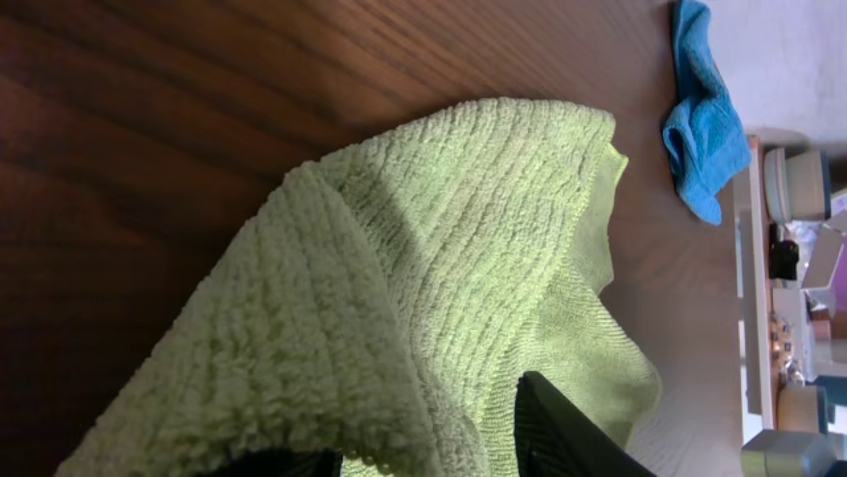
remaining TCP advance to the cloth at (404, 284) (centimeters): 4.8
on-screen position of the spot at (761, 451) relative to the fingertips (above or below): below
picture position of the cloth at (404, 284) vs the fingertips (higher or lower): higher
